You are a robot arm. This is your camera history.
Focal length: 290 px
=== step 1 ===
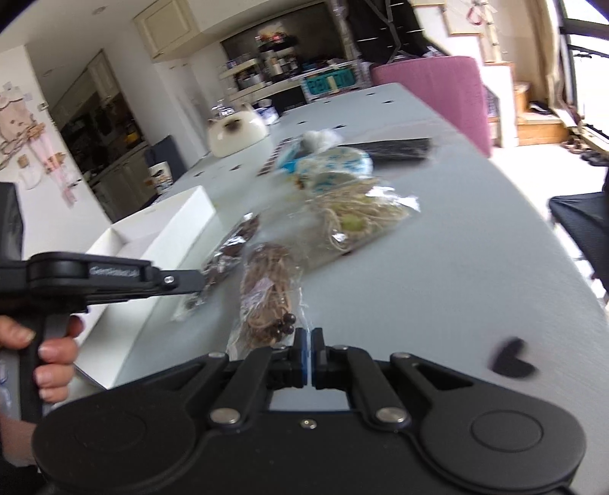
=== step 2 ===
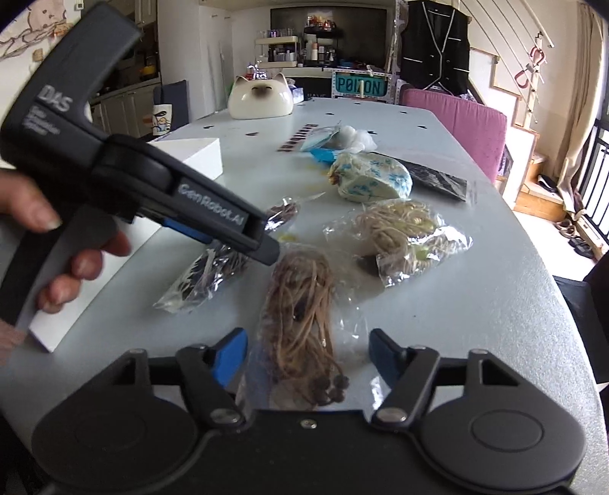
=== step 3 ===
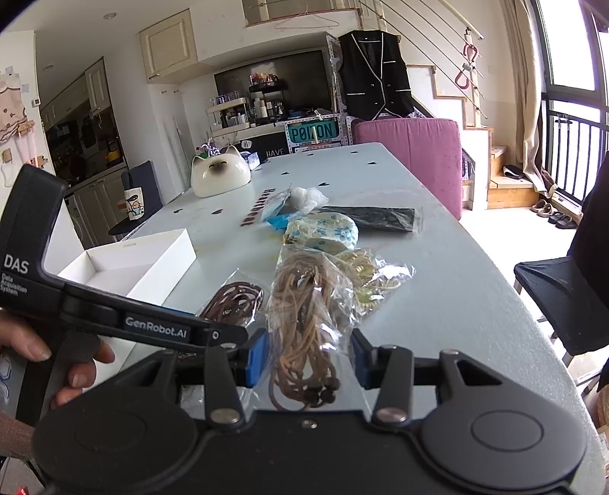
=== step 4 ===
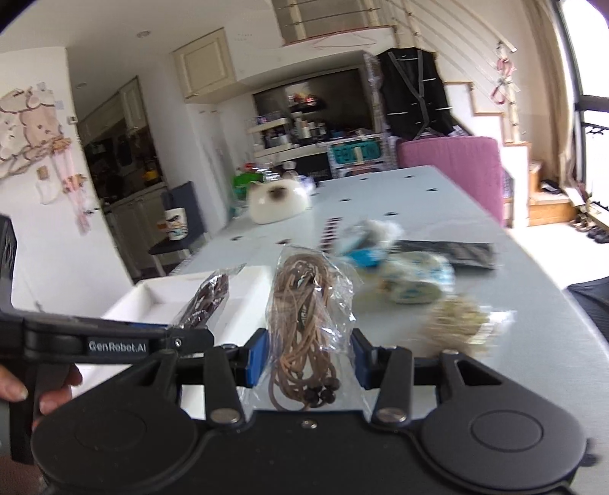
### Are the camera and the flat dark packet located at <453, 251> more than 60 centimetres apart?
no

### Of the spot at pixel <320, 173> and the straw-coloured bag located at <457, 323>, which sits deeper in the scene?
the spot at pixel <320, 173>

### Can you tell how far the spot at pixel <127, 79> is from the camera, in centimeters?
172.7 centimetres

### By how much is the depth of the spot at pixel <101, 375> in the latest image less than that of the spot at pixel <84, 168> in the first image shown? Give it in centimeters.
217.9 centimetres

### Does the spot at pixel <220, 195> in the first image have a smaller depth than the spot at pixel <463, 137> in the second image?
yes

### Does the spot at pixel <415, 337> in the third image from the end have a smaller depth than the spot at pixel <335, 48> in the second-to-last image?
yes

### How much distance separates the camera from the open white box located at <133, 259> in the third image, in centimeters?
42.8 centimetres

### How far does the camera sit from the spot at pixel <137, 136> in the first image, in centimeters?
205.7 centimetres

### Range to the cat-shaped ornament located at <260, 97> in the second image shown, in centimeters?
61.5 centimetres

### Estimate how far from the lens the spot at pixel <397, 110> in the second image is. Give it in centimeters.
81.0 centimetres

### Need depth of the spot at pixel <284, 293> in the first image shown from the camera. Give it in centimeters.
17.7 centimetres

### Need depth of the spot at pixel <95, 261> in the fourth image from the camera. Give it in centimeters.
113.3 centimetres

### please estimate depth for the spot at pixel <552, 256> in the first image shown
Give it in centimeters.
15.8 centimetres

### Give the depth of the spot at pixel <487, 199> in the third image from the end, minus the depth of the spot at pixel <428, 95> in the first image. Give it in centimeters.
-110.7 centimetres

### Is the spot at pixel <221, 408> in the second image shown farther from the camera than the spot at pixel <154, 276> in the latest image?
no

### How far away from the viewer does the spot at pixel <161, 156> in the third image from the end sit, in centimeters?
9.1 centimetres

